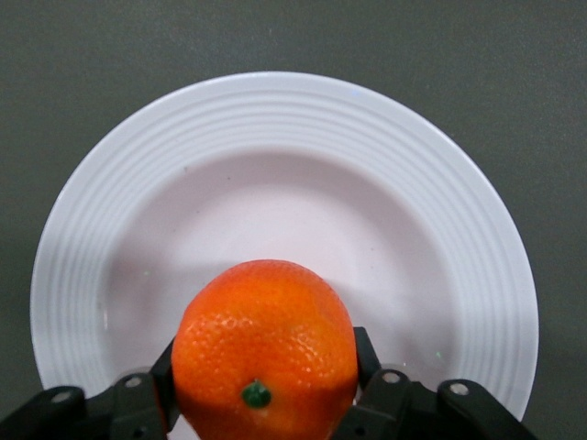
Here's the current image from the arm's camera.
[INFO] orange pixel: x=264, y=347
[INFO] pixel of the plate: x=109, y=202
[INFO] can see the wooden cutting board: no
